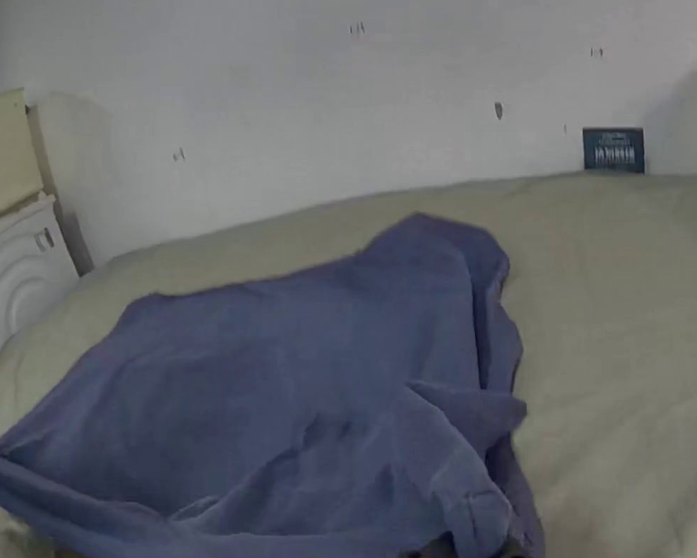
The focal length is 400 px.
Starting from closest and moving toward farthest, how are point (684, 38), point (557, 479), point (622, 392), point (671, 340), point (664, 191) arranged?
point (557, 479)
point (622, 392)
point (671, 340)
point (664, 191)
point (684, 38)

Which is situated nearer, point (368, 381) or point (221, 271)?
point (368, 381)

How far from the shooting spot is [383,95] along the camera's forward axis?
1.025 meters

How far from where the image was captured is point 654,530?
0.429ft

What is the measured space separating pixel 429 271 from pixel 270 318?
0.178 metres

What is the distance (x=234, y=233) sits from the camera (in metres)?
1.105

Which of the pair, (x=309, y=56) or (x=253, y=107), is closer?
(x=309, y=56)

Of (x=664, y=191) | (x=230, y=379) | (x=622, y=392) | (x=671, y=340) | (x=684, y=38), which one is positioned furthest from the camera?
(x=684, y=38)

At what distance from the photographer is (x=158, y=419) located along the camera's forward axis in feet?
1.149

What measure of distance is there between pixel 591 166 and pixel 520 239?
25.26 inches

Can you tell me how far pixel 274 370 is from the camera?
1.168 feet

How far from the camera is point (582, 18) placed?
0.791 m

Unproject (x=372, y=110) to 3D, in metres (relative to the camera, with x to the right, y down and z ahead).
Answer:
(0.041, -0.455, 1.050)

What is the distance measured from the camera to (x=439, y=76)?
0.966 metres

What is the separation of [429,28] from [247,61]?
506mm

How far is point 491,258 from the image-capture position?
1.378ft

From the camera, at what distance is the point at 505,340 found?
0.299 metres

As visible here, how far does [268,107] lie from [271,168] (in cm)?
17.8

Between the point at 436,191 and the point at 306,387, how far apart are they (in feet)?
2.461

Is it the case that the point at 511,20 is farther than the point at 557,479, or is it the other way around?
the point at 511,20

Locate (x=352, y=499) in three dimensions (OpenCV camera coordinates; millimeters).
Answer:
(-3, 122, 206)

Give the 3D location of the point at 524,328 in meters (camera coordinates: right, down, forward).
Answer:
(0.152, 0.041, 0.323)

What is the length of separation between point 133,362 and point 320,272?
26.2 centimetres
